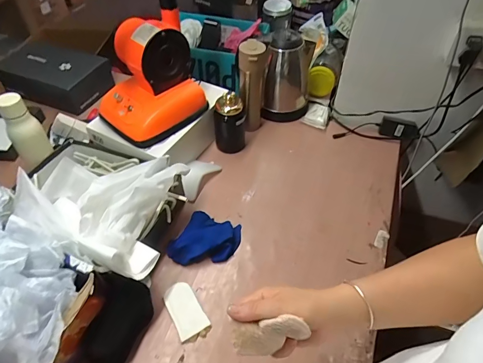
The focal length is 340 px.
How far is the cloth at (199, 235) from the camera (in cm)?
71.1
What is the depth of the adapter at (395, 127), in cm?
91.8
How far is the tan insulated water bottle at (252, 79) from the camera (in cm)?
88.4
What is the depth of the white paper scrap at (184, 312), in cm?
62.3
